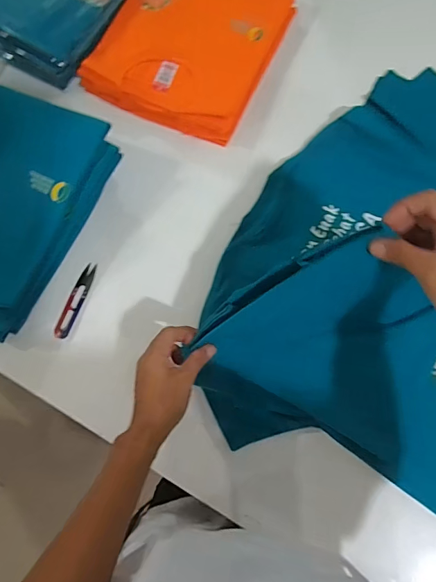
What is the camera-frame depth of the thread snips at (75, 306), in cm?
63.2
